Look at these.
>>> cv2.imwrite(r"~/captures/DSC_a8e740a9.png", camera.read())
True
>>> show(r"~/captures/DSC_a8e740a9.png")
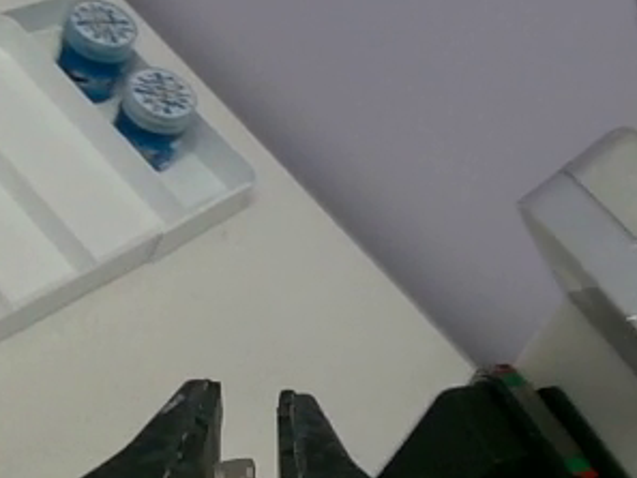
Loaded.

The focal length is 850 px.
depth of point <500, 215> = 79.1 centimeters
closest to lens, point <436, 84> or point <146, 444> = Point <146, 444>
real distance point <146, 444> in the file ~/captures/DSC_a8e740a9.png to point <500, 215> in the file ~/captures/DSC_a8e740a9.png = 70.9 centimeters
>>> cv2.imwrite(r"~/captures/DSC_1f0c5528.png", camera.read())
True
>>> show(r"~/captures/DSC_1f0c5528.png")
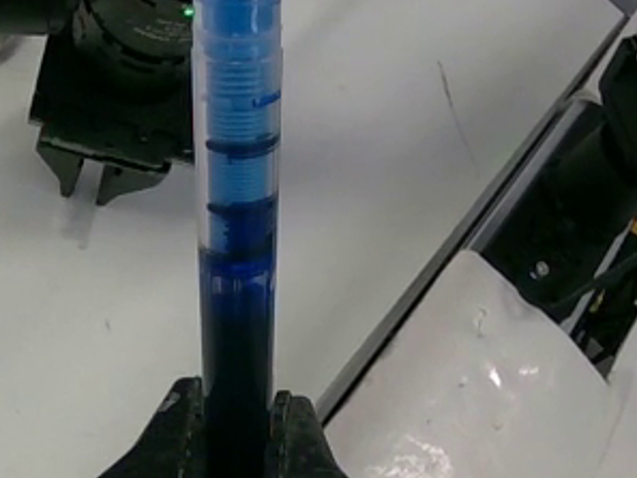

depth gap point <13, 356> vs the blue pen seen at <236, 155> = 30.7 centimeters
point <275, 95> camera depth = 9.4 centimeters
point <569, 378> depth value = 52.9 centimeters
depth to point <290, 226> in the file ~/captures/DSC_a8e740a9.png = 82.1 centimeters
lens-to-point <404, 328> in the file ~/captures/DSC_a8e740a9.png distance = 80.7 centimeters
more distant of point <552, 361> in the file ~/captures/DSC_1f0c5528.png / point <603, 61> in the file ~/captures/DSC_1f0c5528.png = Point <603, 61> in the file ~/captures/DSC_1f0c5528.png
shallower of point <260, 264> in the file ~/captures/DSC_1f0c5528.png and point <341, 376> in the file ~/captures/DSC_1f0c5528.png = Point <260, 264> in the file ~/captures/DSC_1f0c5528.png
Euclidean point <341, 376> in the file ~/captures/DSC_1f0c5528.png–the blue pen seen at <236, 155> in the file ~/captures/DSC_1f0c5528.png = 38.6 centimeters
